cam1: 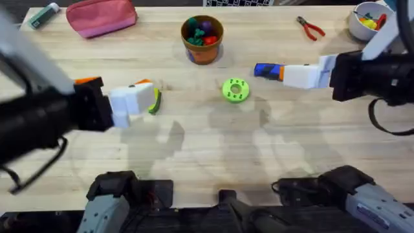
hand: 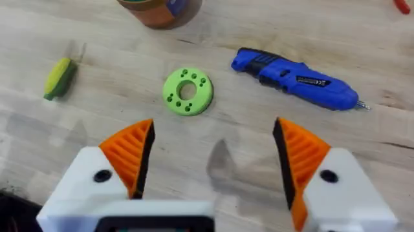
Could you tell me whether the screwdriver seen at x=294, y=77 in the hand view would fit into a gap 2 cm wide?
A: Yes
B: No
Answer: B
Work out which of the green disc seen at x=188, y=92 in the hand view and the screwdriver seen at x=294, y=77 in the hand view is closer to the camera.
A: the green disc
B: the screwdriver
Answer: B
